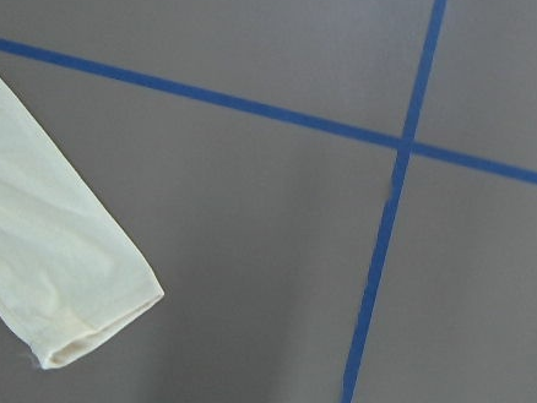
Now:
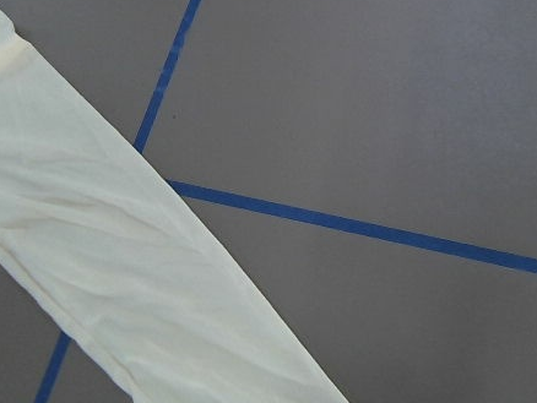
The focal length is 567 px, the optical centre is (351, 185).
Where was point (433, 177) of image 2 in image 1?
[219, 37]
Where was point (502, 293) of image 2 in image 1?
[269, 141]
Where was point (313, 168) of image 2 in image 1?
[106, 24]
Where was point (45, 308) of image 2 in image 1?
out of view
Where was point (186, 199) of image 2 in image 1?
out of view
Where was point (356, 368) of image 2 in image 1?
[133, 203]
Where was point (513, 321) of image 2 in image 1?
[276, 165]
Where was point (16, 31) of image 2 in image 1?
out of view
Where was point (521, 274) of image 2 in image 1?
[288, 126]
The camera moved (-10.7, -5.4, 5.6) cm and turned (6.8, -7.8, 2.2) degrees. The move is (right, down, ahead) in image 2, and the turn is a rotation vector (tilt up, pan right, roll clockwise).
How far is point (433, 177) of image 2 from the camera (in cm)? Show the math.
Match in image 1: (219, 37)
Lens distortion: small
Without the rotation = (219, 37) rotated by (-6.8, 7.8, -2.2) degrees = (296, 113)
Shift in x = 296 - 433 = -137 px
Pixels from centre = 296 - 351 = -55 px
Depth = (focal length × move right - pixels from centre × move ahead) / shift = (567 × (-10.7) - (-55) × 5.6) / (-137) = (-6066.9 - (-308)) / (-137) = -5758.9 / (-137) = 42.0 cm
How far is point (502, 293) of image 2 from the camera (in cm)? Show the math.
Match in image 1: (269, 141)
Lens distortion: small
Without the rotation = (269, 141) rotated by (-6.8, 7.8, -2.2) degrees = (347, 210)
Shift in x = 347 - 502 = -155 px
Pixels from centre = 347 - 351 = -4 px
Depth = (focal length × move right - pixels from centre × move ahead) / shift = (567 × (-10.7) - (-4) × 5.6) / (-155) = (-6066.9 - (-22.4)) / (-155) = -6044.5 / (-155) = 39.0 cm
